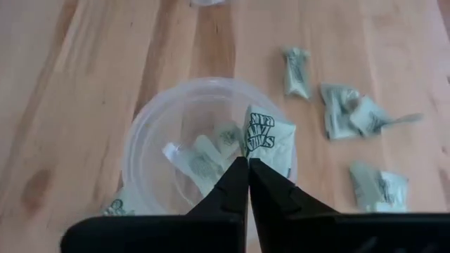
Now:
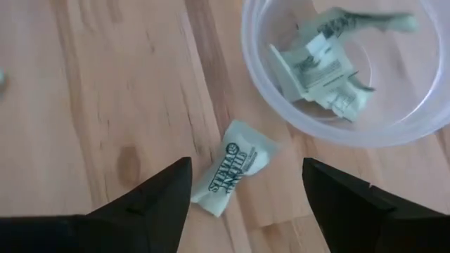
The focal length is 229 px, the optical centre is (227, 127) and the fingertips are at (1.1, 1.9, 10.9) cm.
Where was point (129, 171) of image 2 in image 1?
[35, 191]
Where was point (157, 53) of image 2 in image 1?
[104, 107]
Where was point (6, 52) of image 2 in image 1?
out of view
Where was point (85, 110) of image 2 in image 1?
[29, 129]
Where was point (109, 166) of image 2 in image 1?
[21, 181]
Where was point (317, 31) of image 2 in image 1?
[219, 136]
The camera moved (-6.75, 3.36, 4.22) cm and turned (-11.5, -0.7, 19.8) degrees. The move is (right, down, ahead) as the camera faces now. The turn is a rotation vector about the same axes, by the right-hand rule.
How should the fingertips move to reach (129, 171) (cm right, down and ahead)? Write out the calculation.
Same point in image 1: (35, 191)
Lens distortion: small
Corrected for the turn = (35, 191) rotated by (11.5, 0.7, -19.8) degrees = (74, 200)
Disparity in x = 74 - 129 = -55 px
Pixels from centre = 74 - 227 = -153 px
Depth = (focal length * move right - pixels from centre * move ahead) / disparity = (229 * (-6.75) - (-153) * 4.22) / (-55) = (-1545.75 - (-645.66)) / (-55) = -900.09 / (-55) = 16.4 cm
Right of the camera = (x - centre x) * depth / focal length = (129 - 227) * 16.4 / 229 = -7.0 cm
Down from the camera = (y - centre y) * depth / focal length = (171 - 127) * 16.4 / 229 = 3.2 cm
Offset = (right, down, depth) - fingertips = (-7.0, 3.2, 16.4) - (1.1, 1.9, 10.9) = (-8.1, 1.3, 5.5) cm
If I closed now, would that point be between the fingertips? no
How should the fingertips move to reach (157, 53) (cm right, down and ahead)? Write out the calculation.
Same point in image 1: (104, 107)
Lens distortion: small
Corrected for the turn = (104, 107) rotated by (11.5, 0.7, -19.8) degrees = (98, 104)
Disparity in x = 98 - 157 = -59 px
Pixels from centre = 98 - 227 = -129 px
Depth = (focal length * move right - pixels from centre * move ahead) / disparity = (229 * (-6.75) - (-129) * 4.22) / (-59) = (-1545.75 - (-544.38)) / (-59) = -1001.37 / (-59) = 17.0 cm
Right of the camera = (x - centre x) * depth / focal length = (157 - 227) * 17.0 / 229 = -5.2 cm
Down from the camera = (y - centre y) * depth / focal length = (53 - 127) * 17.0 / 229 = -5.5 cm
Offset = (right, down, depth) - fingertips = (-5.2, -5.5, 17.0) - (1.1, 1.9, 10.9) = (-6.3, -7.4, 6.1) cm
If I closed now, would that point be between the fingertips? no
